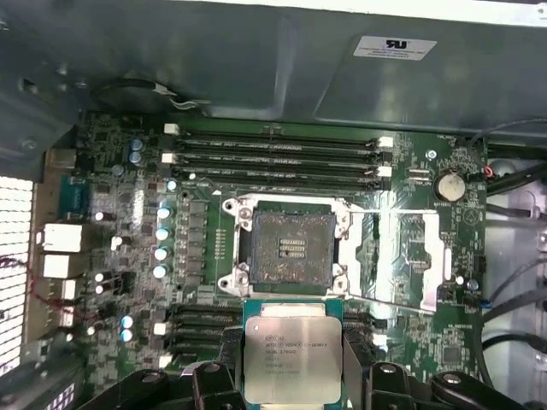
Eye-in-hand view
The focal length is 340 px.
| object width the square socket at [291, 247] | 5.8 centimeters |
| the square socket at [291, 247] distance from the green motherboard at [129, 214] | 11.8 centimeters |
